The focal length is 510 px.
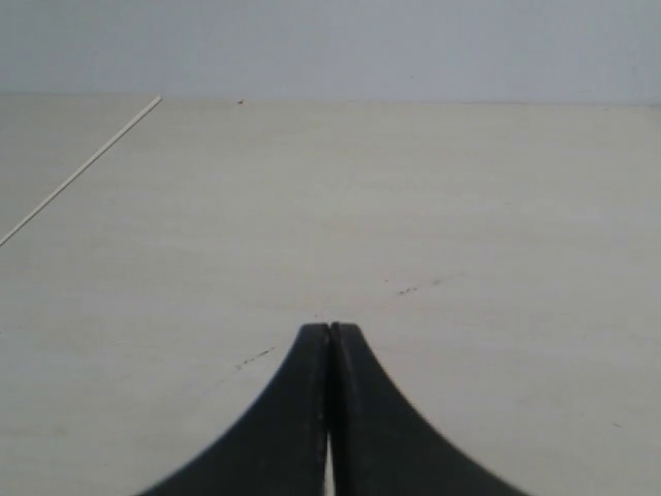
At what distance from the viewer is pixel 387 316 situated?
1.162 feet

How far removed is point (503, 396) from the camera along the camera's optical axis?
0.981 ft

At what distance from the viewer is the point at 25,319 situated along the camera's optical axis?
0.37m

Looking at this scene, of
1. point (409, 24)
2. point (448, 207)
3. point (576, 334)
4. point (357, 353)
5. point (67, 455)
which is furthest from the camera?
point (409, 24)

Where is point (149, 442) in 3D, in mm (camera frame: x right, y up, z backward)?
(-100, -122, -287)

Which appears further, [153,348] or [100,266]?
[100,266]

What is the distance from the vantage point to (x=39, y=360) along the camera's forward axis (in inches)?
13.43

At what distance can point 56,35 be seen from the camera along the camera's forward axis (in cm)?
68.8

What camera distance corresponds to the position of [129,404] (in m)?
0.31

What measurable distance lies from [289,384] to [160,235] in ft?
1.28

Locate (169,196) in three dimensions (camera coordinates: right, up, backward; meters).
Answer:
(-0.156, 0.028, -0.501)

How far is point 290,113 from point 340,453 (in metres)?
0.59

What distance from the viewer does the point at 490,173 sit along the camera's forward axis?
0.51m

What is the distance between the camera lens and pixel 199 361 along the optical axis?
33.2 cm

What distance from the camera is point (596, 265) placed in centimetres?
38.7

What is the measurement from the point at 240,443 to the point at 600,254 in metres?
0.40

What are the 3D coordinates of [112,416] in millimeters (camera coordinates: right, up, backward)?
(-128, -113, -303)

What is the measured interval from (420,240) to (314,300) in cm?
11.0

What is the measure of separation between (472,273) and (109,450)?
26.7 centimetres

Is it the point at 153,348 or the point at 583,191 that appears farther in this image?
the point at 583,191

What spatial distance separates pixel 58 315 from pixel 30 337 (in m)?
0.02

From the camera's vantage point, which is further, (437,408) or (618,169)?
(618,169)

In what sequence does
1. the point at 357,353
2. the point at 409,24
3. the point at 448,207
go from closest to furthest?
1. the point at 357,353
2. the point at 448,207
3. the point at 409,24
